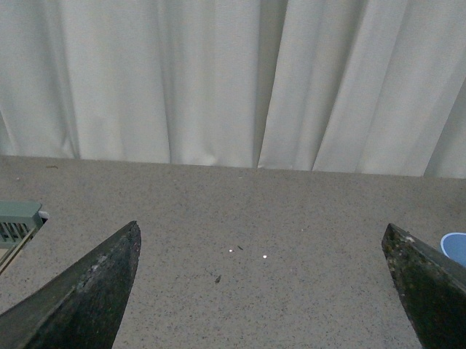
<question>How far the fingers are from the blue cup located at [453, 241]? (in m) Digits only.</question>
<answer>0.383</answer>
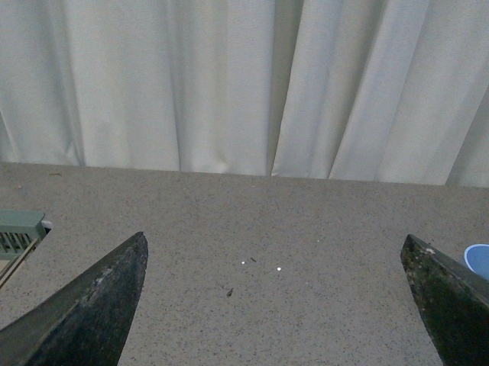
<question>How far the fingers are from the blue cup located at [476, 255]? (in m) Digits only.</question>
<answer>0.383</answer>
